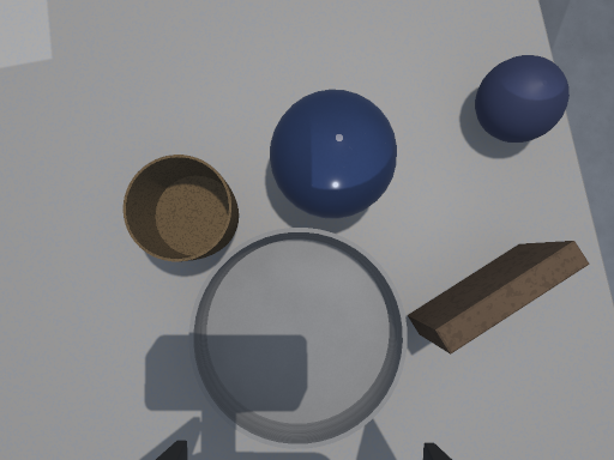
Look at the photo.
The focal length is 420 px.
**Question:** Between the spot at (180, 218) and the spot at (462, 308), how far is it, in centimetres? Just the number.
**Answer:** 13.8

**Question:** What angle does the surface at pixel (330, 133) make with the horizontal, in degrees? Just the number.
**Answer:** 9

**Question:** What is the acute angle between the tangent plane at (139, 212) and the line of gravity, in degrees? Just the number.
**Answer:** 2

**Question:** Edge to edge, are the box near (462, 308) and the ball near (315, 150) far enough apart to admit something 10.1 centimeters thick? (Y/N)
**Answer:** N

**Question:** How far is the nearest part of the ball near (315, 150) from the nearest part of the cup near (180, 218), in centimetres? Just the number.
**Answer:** 2.0

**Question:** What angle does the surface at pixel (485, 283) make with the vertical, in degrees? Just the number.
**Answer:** 0

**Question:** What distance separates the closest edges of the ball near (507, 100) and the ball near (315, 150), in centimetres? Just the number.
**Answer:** 4.7

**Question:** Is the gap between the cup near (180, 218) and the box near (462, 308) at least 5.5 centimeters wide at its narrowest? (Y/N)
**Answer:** Y

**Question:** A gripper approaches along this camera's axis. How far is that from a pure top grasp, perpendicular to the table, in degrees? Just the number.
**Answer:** 4

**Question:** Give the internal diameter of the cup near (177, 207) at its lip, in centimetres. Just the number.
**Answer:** 4.3

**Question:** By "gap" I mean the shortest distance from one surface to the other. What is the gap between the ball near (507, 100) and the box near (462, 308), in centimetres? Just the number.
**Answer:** 4.9

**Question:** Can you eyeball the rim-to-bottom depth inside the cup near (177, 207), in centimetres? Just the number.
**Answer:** 3.3

